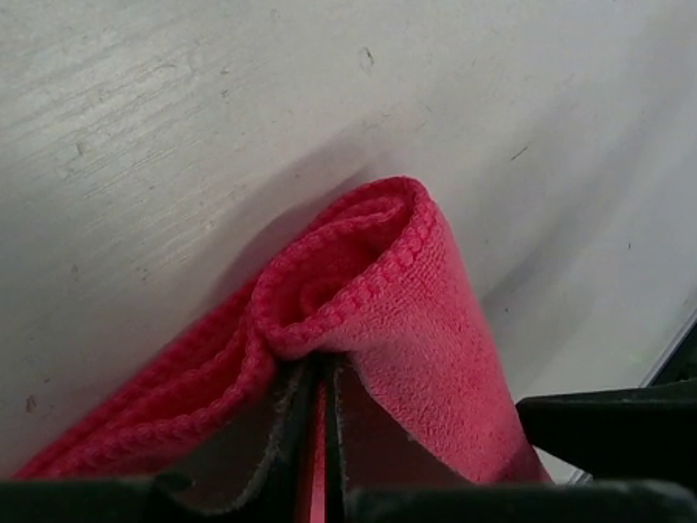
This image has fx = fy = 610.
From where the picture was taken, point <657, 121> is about twenty-eight centimetres away.
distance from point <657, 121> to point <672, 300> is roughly eighteen centimetres
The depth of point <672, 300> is forty-one centimetres.
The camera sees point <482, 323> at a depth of fifteen centimetres.
